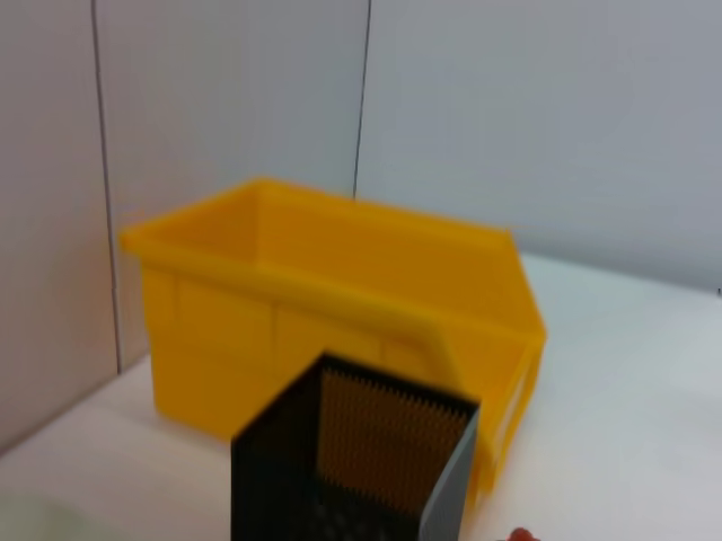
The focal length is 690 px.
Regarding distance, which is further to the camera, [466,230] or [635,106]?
[635,106]

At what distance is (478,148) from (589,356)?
0.329 meters

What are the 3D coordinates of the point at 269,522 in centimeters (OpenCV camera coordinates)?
(-2.9, 8.6, 23.9)

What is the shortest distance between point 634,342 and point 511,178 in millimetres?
287

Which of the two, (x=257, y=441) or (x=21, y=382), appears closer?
(x=257, y=441)

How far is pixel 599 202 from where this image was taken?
71.6 centimetres

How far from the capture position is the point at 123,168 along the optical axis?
42.0cm

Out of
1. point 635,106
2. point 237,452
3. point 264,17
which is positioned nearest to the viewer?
point 237,452

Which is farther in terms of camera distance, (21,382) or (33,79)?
(21,382)

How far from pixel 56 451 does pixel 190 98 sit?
24.1 cm

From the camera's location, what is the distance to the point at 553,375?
0.452 meters

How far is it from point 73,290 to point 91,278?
1.5 cm

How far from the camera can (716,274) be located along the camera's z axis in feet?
2.275

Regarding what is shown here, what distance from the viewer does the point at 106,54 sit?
38.4cm

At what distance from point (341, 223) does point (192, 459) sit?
178mm

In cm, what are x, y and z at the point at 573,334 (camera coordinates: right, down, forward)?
(16.1, 4.4, 50.4)

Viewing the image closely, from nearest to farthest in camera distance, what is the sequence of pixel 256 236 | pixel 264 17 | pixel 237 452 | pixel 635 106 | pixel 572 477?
1. pixel 237 452
2. pixel 572 477
3. pixel 256 236
4. pixel 264 17
5. pixel 635 106

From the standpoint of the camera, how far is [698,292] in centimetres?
58.5

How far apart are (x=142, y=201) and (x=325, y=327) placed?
0.622 feet

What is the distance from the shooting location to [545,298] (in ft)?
1.819

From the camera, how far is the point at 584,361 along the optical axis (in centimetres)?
47.1

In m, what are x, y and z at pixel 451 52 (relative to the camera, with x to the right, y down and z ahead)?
(0.102, -0.229, 0.715)

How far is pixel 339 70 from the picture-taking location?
69.0 cm
